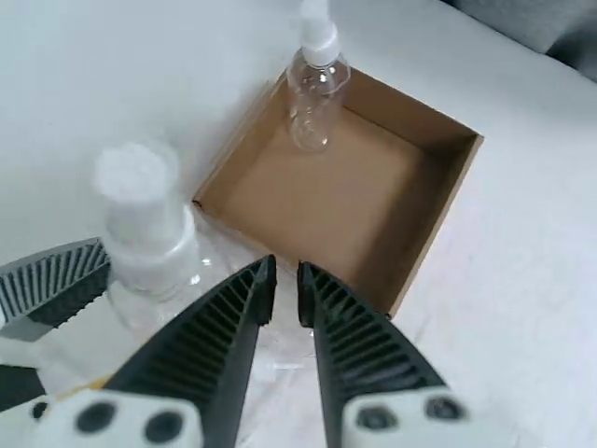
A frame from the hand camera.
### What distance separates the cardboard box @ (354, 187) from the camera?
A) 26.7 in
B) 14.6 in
B

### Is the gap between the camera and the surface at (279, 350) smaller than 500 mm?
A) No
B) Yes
B

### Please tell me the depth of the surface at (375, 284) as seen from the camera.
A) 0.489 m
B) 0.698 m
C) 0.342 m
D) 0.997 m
C

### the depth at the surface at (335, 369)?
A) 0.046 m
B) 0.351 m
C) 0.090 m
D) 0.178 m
C

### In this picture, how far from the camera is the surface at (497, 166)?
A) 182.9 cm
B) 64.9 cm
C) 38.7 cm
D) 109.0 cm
C

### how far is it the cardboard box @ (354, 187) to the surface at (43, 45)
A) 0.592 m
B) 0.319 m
B

